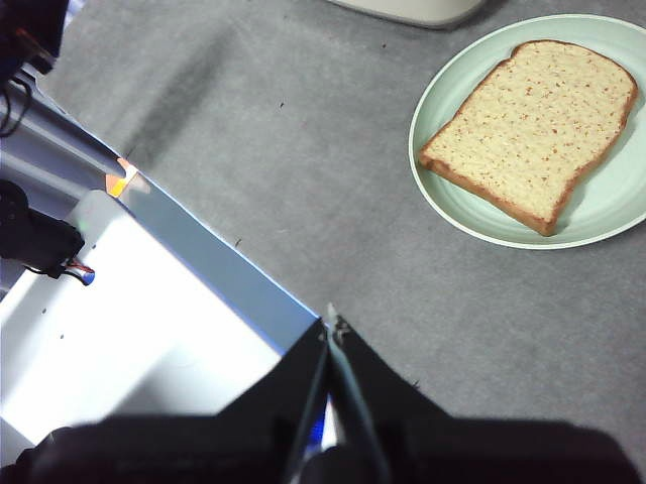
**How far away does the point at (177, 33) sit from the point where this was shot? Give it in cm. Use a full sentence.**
From the lens, the point at (177, 33) is about 59.6cm away.

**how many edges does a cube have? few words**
12 edges

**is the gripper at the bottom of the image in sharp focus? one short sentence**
No, the gripper at the bottom is blurry.

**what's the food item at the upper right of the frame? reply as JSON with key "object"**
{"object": "slice of bread"}

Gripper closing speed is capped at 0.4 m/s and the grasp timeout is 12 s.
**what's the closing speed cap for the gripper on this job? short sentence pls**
The gripper closing speed is capped at 0.4 m/s.

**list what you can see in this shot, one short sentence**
A slice of bread on a pale green plate, a grey surface, part of a beige object at the top, a white area with dark hardware at the left, and a dark gripper at the bottom.

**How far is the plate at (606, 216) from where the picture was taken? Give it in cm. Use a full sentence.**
The plate at (606, 216) is at a depth of 31.9cm.

